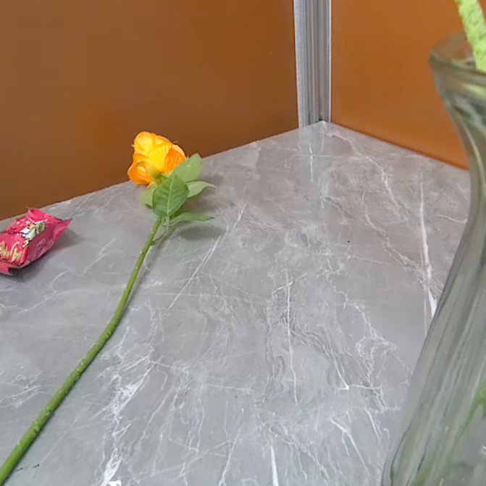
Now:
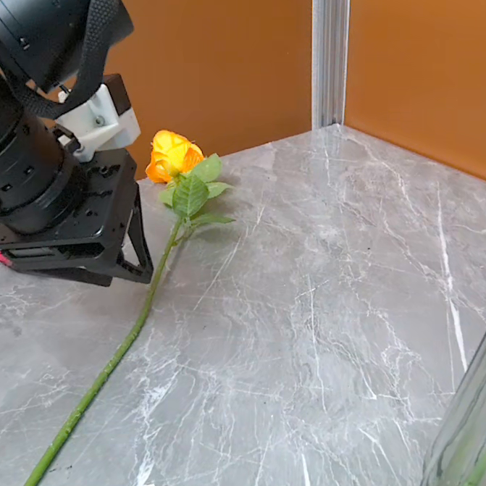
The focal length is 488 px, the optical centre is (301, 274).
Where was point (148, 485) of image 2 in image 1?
[114, 481]
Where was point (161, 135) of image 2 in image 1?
[142, 137]
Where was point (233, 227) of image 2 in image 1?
[213, 225]
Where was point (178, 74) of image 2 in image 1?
[160, 77]
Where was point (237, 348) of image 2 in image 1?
[211, 343]
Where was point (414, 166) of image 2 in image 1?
[398, 160]
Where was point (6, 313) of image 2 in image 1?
out of view
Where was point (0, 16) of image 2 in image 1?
moved
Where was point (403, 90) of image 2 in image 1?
[386, 84]
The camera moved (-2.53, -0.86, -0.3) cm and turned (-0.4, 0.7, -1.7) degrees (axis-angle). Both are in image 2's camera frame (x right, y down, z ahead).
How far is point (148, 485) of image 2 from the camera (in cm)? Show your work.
Match in image 1: (114, 481)
Lens distortion: small, but non-square pixels can throw off triangulation
Estimated depth ≈ 28.4 cm
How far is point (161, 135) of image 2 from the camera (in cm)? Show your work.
Match in image 1: (142, 137)
Lens distortion: small, but non-square pixels can throw off triangulation
Estimated depth ≈ 59.2 cm
